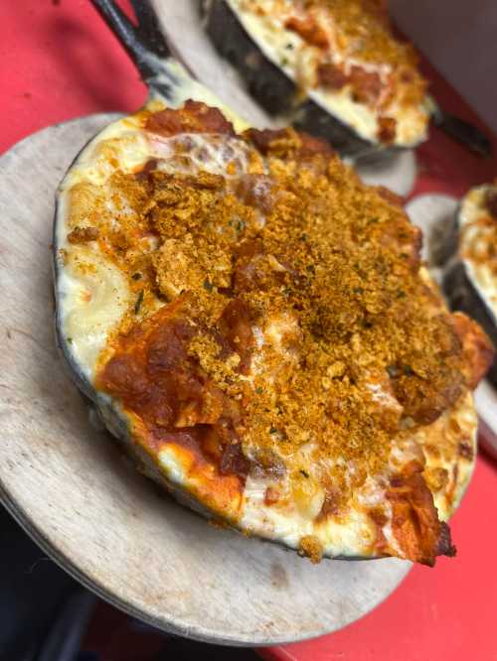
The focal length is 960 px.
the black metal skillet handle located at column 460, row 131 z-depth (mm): 597
